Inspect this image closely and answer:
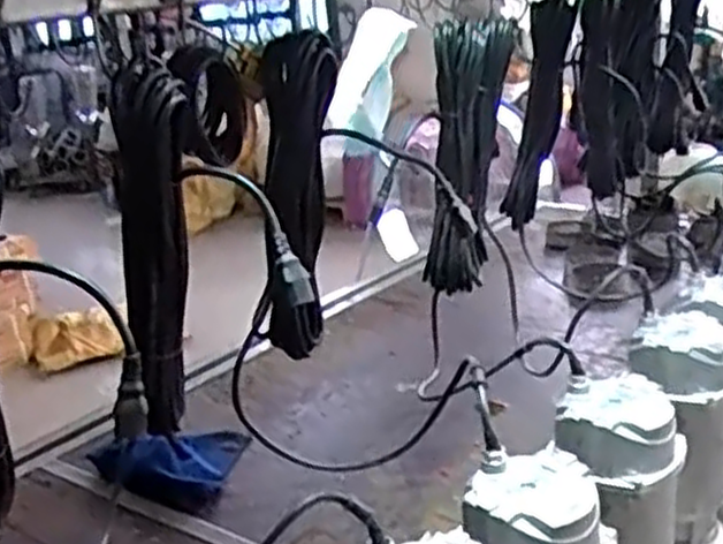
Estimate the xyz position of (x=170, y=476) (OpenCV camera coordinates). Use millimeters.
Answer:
(-312, 334, 1467)

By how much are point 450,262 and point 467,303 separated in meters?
0.893

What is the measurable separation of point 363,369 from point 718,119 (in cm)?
124.3

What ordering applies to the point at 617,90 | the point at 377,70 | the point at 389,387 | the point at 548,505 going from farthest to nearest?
the point at 389,387 > the point at 617,90 > the point at 377,70 > the point at 548,505

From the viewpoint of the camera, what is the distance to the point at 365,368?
1881mm

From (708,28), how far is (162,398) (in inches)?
76.03

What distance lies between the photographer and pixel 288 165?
0.946m

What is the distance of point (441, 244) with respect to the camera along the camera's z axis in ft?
3.963

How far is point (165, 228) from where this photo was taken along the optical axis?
0.786 metres

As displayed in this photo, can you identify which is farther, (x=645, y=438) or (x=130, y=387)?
(x=645, y=438)

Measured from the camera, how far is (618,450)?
3.016 feet

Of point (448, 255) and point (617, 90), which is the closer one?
point (448, 255)

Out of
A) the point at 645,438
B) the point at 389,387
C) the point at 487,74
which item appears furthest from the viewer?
the point at 389,387

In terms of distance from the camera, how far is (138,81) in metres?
0.752

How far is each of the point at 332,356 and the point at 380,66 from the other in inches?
35.71

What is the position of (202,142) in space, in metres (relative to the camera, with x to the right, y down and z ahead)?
(-0.143, -0.116, 0.814)

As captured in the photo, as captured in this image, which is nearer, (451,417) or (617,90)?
(451,417)

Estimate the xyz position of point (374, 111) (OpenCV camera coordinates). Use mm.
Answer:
(16, -200, 1139)

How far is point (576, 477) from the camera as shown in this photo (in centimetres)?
82.6

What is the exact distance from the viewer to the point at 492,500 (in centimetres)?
79.9

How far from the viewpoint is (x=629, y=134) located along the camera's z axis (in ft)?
5.424

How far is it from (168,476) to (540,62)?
880 mm

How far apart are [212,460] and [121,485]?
0.157m
